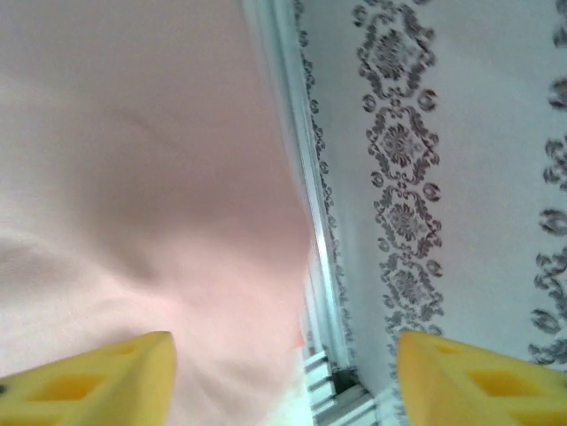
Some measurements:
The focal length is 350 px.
**Question:** How far is it from point <351, 351> over to point <394, 342>?
[A] 0.143 m
[B] 0.099 m
**Answer:** B

**Question:** I need to know which of point <288, 332> and point <362, 133> is farther from the camera.
[A] point <288, 332>
[B] point <362, 133>
**Answer:** A

**Question:** Tell me the distance from the viewpoint to point <351, 351>.
[A] 0.196 m
[B] 0.416 m
[C] 1.877 m
[D] 0.884 m
**Answer:** B

**Question:** is point <100, 153> more distant from the lens than point <306, 219>
[A] Yes
[B] No
**Answer:** B

**Question:** Distance from camera to point <394, 342> minus distance to point <143, 54>: what is it?
[A] 0.047 m
[B] 0.104 m
[C] 0.228 m
**Answer:** B

